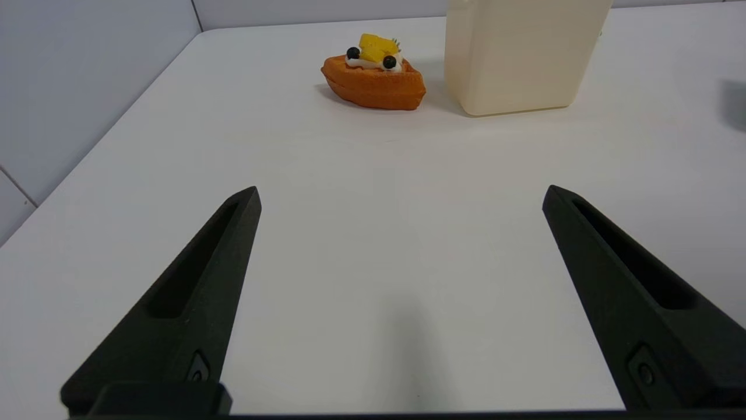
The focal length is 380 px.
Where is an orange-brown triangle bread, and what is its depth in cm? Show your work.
Location: (374, 88)
Edge pixels: (326, 79), (424, 86)
Span in pixels = √((424 - 326)² + (86 - 79)²) = 98 px
Actual span ≈ 10.1 cm
Distance = focal length · actual span / span in pixels = 380 · 10.1 / 98 = 39.2 cm
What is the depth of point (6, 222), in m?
0.270
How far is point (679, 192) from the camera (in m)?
0.269
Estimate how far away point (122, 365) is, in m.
0.063
